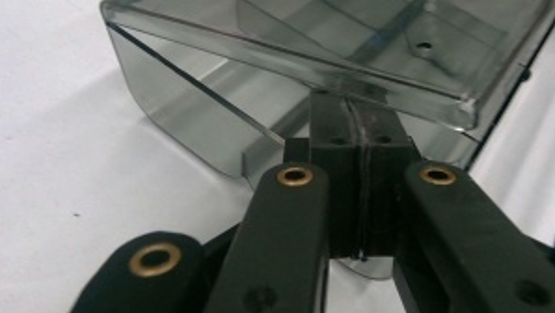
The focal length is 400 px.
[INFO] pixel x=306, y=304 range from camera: 4.9 cm
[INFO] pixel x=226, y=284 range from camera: 5.3 cm
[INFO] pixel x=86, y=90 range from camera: 17.7 cm
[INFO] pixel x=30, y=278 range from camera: 13.3 cm
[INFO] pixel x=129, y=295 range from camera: 5.5 cm
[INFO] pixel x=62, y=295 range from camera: 13.0 cm
